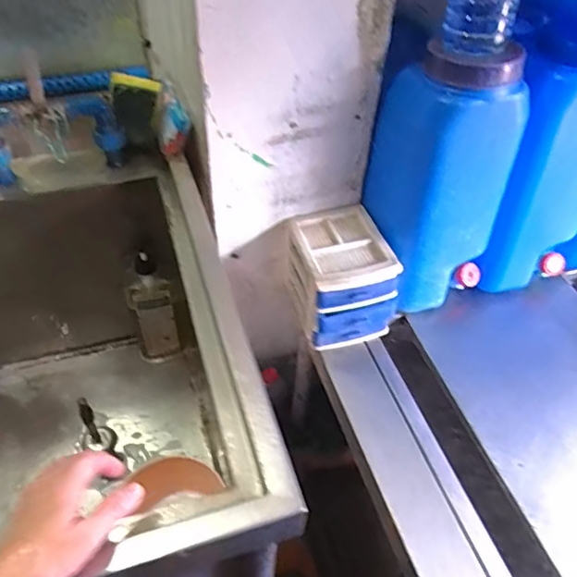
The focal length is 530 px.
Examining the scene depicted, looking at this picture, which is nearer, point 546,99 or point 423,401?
point 546,99

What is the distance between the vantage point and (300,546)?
1195mm

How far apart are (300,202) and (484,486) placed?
525 mm

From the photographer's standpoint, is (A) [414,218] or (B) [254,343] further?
(B) [254,343]

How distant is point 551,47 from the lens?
744 mm

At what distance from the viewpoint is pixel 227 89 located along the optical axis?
0.68 metres

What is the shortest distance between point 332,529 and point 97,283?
74.7 cm

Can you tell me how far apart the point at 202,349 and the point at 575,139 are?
0.61 meters

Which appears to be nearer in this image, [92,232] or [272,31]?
[272,31]

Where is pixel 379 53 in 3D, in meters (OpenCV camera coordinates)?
(0.124, -0.321, 0.721)

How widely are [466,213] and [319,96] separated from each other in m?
0.28

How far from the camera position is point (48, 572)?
378 millimetres

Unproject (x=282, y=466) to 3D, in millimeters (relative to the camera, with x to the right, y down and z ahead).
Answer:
(-5, 160, 476)

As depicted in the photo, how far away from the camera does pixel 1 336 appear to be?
1.05 meters

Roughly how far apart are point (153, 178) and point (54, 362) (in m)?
0.48

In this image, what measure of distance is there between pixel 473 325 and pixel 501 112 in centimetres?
40.3

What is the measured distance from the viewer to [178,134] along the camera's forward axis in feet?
2.64

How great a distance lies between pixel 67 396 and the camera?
1016 mm

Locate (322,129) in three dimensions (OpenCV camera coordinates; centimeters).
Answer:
(5.0, -23.5, 78.3)

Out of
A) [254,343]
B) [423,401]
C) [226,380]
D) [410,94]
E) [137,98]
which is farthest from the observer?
[254,343]

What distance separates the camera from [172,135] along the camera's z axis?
0.81 m

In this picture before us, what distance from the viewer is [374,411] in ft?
2.62

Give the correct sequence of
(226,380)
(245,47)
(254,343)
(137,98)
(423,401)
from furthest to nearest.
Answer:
(254,343) → (423,401) → (137,98) → (245,47) → (226,380)
